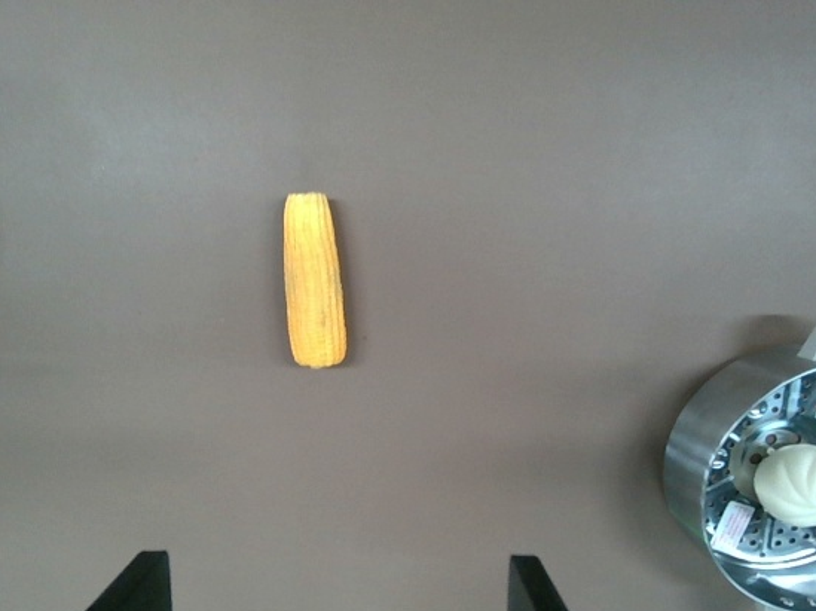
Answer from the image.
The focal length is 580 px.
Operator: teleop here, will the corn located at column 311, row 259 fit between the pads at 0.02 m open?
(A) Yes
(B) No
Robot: (B) No
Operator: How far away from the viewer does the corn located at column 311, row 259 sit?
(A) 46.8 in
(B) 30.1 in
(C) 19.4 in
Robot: (C) 19.4 in
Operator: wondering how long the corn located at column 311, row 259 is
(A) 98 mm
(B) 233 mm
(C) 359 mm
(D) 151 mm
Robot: (D) 151 mm
